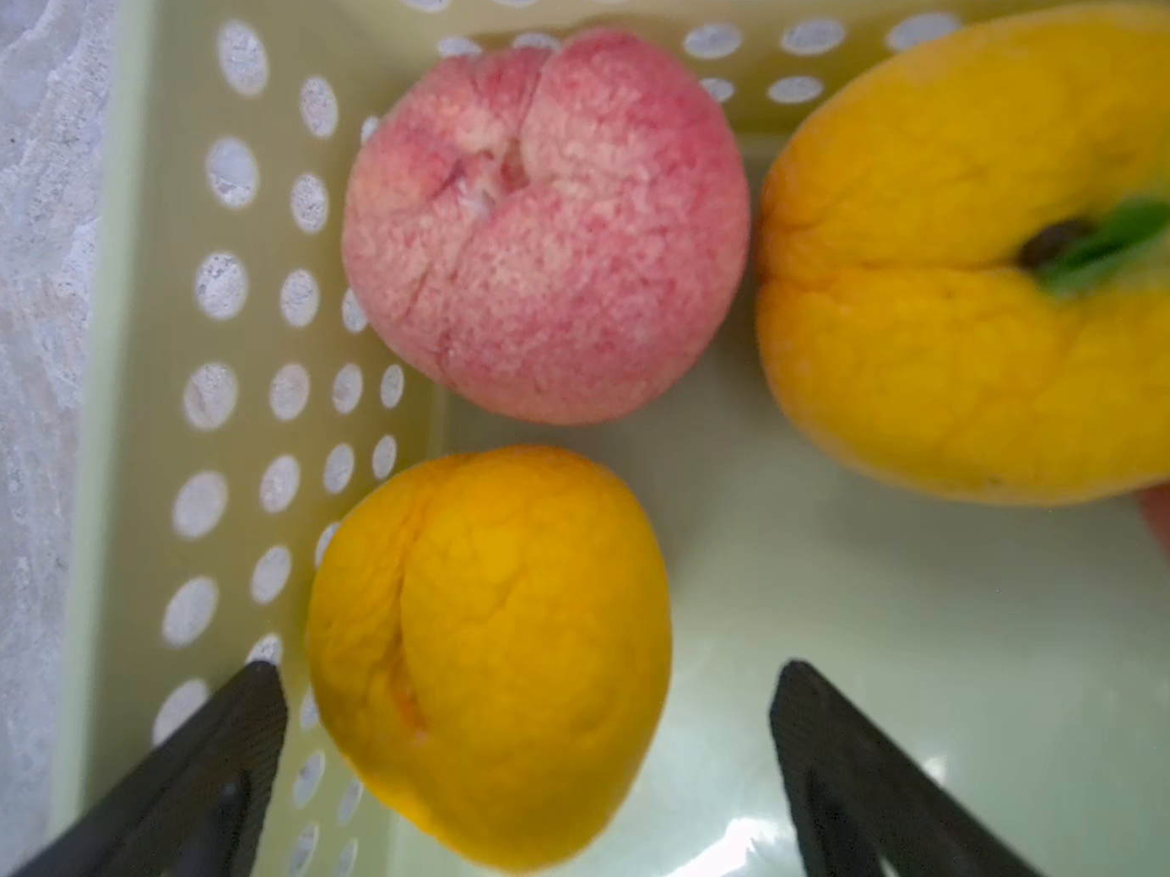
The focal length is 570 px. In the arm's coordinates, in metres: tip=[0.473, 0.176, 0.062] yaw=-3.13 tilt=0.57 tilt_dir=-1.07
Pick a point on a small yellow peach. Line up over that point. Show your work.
Small yellow peach: at (491, 654)
Going straight down, the gripper lands at: (536, 694)
Error right in the picture: about -0.003 m
Error up in the picture: about 0.011 m
Picture right, in the arm's axes = (cos(yaw), sin(yaw)) = (cos(-3.13), sin(-3.13)) = (-1.000, -0.012)
Picture up, in the arm's axes = (-sin(yaw), cos(yaw)) = (0.012, -1.000)
Move = error right * picture right + error up * picture up = -0.003 * (-1.000, -0.012) + 0.011 * (0.012, -1.000) = (0.003, -0.011) m
New position = tip + move = (0.473, 0.176) + (0.003, -0.011) = (0.476, 0.165) m
Length of the move = sqrt(0.003^2 + (-0.011)^2) = 0.011 m
Already lined up (within 0.02 m)? 0.011 < 0.02, so yes
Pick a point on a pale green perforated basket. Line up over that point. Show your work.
Pale green perforated basket: at (249, 232)
Going straight down, the gripper lands at: (536, 694)
Error right in the picture: about -0.039 m
Error up in the picture: about 0.069 m
Picture right, in the arm's axes = (cos(yaw), sin(yaw)) = (cos(-3.13), sin(-3.13)) = (-1.000, -0.012)
Picture up, in the arm's axes = (-sin(yaw), cos(yaw)) = (0.012, -1.000)
Move = error right * picture right + error up * picture up = -0.039 * (-1.000, -0.012) + 0.069 * (0.012, -1.000) = (0.040, -0.069) m
New position = tip + move = (0.473, 0.176) + (0.040, -0.069) = (0.513, 0.107) m
Length of the move = sqrt(0.040^2 + (-0.069)^2) = 0.080 m
Already lined up (within 0.02 m)? 0.080 >= 0.02, so no
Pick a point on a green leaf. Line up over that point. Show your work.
Green leaf: at (1123, 235)
Going straight down, the gripper lands at: (536, 694)
Error right in the picture: about 0.073 m
Error up in the picture: about 0.064 m
Picture right, in the arm's axes = (cos(yaw), sin(yaw)) = (cos(-3.13), sin(-3.13)) = (-1.000, -0.012)
Picture up, in the arm's axes = (-sin(yaw), cos(yaw)) = (0.012, -1.000)
Move = error right * picture right + error up * picture up = 0.073 * (-1.000, -0.012) + 0.064 * (0.012, -1.000) = (-0.072, -0.065) m
New position = tip + move = (0.473, 0.176) + (-0.072, -0.065) = (0.401, 0.111) m
Length of the move = sqrt((-0.072)^2 + (-0.065)^2) = 0.097 m
Already lined up (within 0.02 m)? 0.097 >= 0.02, so no
